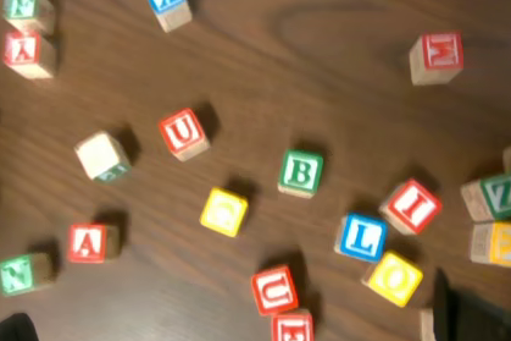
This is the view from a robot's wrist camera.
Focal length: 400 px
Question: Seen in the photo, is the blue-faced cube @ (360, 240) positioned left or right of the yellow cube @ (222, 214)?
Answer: right

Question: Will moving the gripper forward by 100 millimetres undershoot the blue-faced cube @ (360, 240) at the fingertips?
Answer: yes

